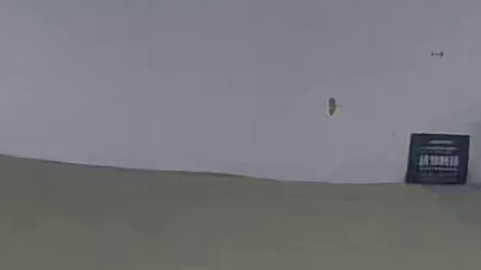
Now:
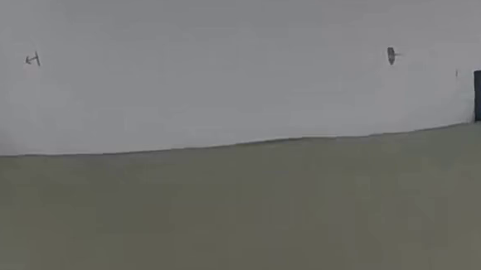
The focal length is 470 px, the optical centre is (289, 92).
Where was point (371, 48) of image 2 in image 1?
[314, 95]
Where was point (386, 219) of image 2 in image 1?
[306, 260]
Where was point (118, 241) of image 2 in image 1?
[31, 242]
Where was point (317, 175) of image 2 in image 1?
[242, 210]
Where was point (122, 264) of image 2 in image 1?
[32, 265]
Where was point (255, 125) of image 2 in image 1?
[186, 154]
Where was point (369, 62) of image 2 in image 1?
[309, 109]
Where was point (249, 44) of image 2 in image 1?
[194, 72]
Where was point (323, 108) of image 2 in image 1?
[257, 148]
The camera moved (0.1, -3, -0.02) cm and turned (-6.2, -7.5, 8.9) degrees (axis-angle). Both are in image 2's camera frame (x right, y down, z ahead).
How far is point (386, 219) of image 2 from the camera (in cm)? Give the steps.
Match in image 1: (306, 260)
Lens distortion: too large to triangulate
Depth by eye ≈ 73.3 cm
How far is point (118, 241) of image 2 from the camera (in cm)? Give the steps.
Match in image 1: (31, 242)
Lens distortion: too large to triangulate
Depth by eye ≈ 72.6 cm
